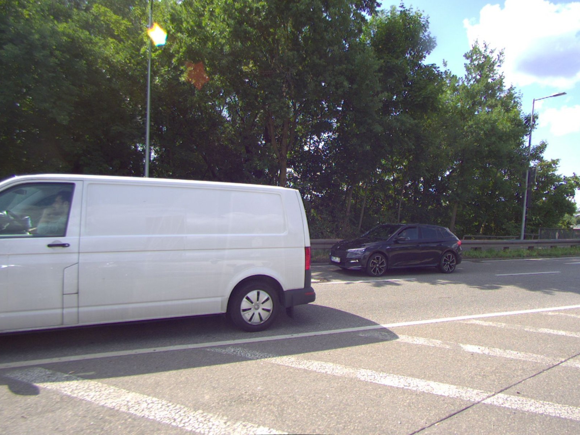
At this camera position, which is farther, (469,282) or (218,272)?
(469,282)

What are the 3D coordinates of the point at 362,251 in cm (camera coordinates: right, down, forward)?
(204, 92, 1000)

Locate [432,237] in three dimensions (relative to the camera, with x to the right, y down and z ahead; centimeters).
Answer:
(430, 58, 1066)

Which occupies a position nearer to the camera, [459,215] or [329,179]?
[329,179]

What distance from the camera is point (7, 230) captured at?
369 cm

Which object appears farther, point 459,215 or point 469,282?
point 459,215

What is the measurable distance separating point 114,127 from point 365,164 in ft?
31.5

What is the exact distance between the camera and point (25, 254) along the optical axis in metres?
3.73

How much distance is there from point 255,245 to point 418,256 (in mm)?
7099

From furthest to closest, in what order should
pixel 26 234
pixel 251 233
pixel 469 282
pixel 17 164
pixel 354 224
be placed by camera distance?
1. pixel 354 224
2. pixel 17 164
3. pixel 469 282
4. pixel 251 233
5. pixel 26 234

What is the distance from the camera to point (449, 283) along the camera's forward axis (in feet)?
28.3

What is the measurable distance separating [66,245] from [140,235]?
0.74 metres

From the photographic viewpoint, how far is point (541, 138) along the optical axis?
23.6 meters

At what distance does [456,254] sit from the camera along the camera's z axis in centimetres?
1095

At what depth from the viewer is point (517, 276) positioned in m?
9.80

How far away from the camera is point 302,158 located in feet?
62.0

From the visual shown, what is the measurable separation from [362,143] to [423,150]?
350 centimetres

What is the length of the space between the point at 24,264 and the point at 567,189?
30480mm

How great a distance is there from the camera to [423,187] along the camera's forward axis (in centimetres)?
2317

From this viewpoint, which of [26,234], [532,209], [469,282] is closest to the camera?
[26,234]

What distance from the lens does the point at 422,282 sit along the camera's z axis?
27.5 feet

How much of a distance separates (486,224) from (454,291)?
77.5 ft

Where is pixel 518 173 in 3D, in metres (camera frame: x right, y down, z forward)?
(12.11, -2.22, 18.72)
